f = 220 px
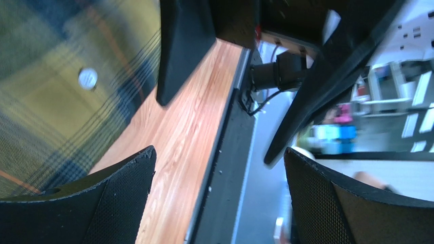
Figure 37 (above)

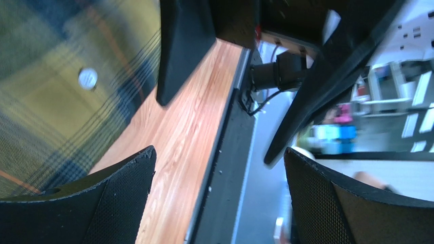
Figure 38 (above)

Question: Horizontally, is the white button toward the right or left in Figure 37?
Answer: left

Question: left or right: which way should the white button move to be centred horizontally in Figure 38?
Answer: right

